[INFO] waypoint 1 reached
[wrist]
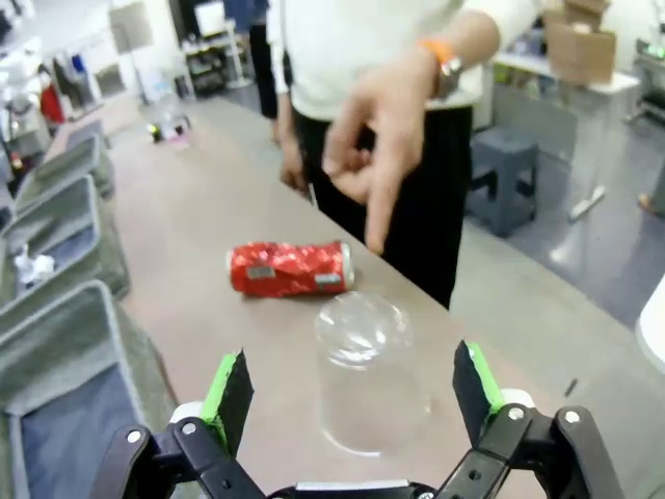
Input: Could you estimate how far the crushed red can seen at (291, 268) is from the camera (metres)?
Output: About 0.372 meters
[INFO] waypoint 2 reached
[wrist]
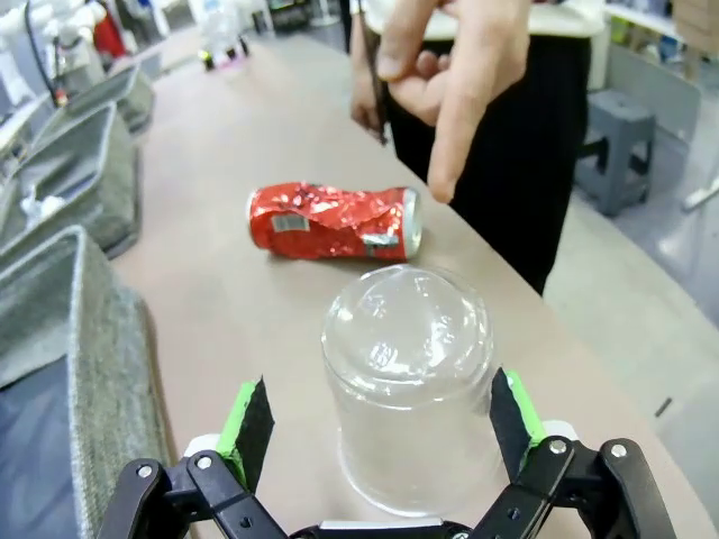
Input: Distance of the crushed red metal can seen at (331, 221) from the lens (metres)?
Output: About 0.283 meters
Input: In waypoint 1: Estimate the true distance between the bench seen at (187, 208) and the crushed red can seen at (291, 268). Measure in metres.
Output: About 0.304 meters
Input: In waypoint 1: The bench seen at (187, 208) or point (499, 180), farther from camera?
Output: Point (499, 180)
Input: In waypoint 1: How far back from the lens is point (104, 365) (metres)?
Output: About 0.344 meters
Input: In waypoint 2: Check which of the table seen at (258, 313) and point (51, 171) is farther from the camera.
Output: Point (51, 171)
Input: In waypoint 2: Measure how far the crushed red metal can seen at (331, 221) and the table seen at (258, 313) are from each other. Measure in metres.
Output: About 0.083 meters
